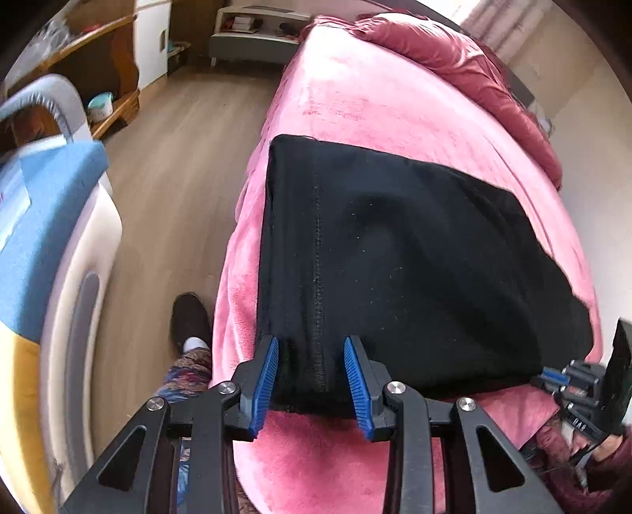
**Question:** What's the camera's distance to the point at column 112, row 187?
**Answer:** Measured from the camera, the point at column 112, row 187 is 58.6 cm away.

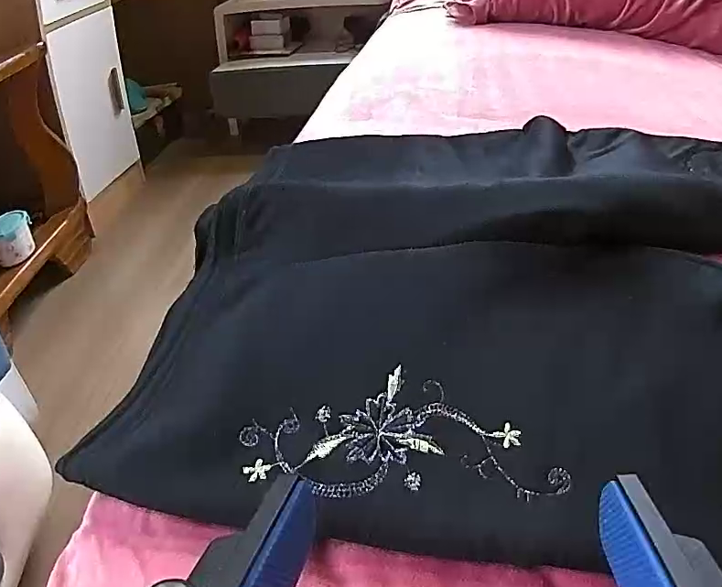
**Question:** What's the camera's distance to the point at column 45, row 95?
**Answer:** Measured from the camera, the point at column 45, row 95 is 112.0 cm away.

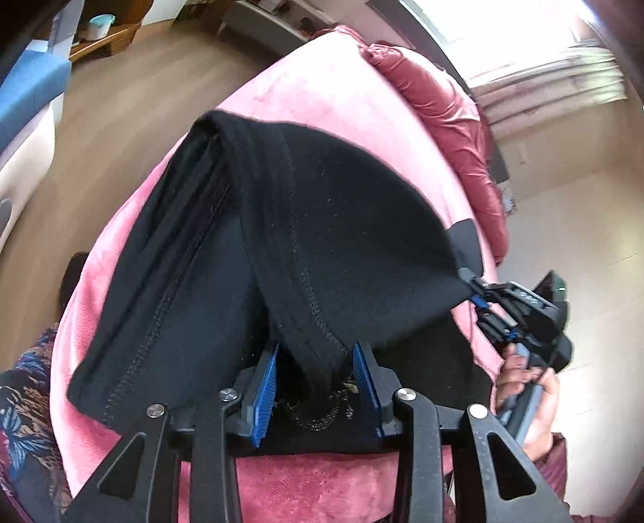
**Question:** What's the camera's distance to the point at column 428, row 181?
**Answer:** Measured from the camera, the point at column 428, row 181 is 50.9 cm away.

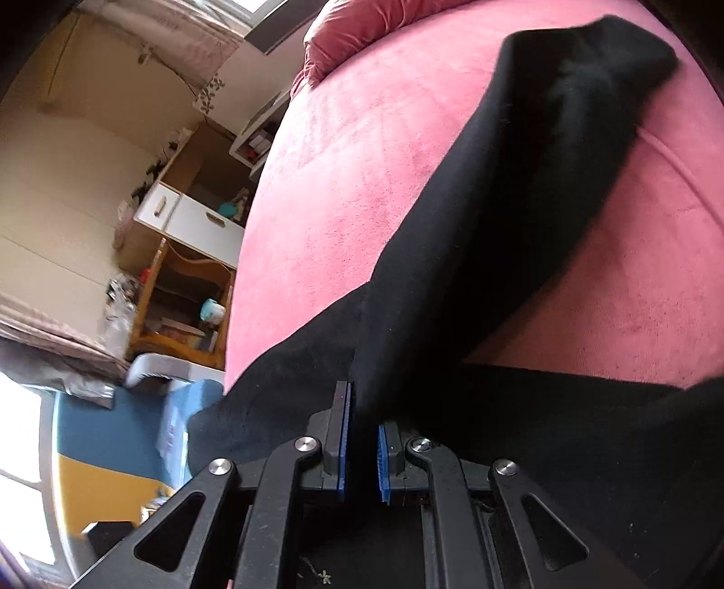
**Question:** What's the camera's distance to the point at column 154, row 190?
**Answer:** Measured from the camera, the point at column 154, row 190 is 102.1 cm away.

